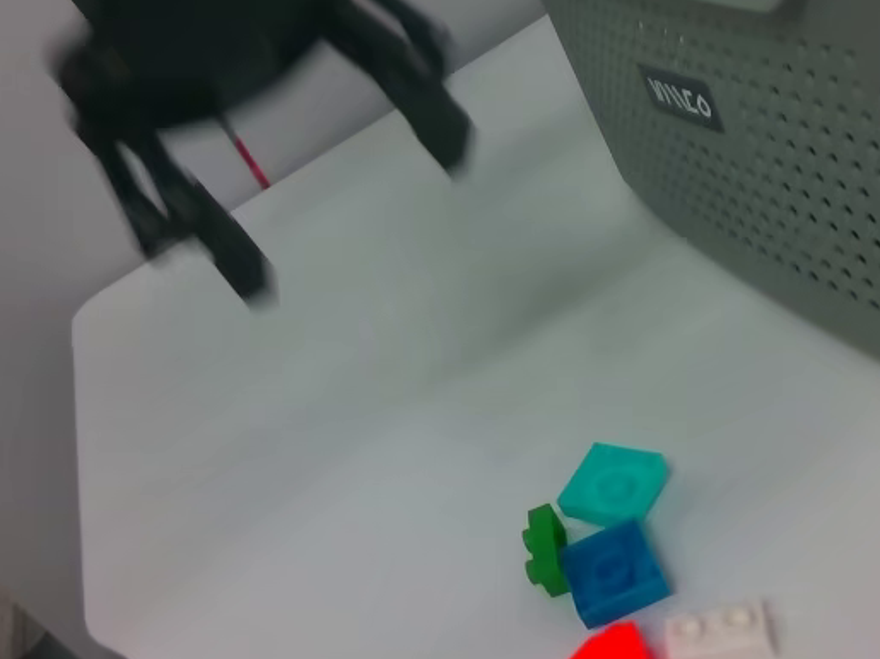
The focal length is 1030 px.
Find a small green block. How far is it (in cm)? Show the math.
Position in the image: (545, 536)
Edge pixels: (543, 506), (546, 593)
Apparent span = sqrt((546 - 543)^2 + (593 - 506)^2) = 87 px
Physical span: about 3.3 cm
Depth = focal length * physical span / apparent span = 1030 * 3.3 / 87 = 39.1 cm
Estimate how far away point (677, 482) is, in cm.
39.5
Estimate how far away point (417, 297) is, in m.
0.588
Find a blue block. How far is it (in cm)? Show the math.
Position in the image: (610, 567)
Edge pixels: (570, 592), (653, 556)
Apparent span = sqrt((653 - 570)^2 + (592 - 556)^2) = 90 px
Physical span: about 3.2 cm
Depth = focal length * physical span / apparent span = 1030 * 3.2 / 90 = 36.6 cm
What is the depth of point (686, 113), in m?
0.401
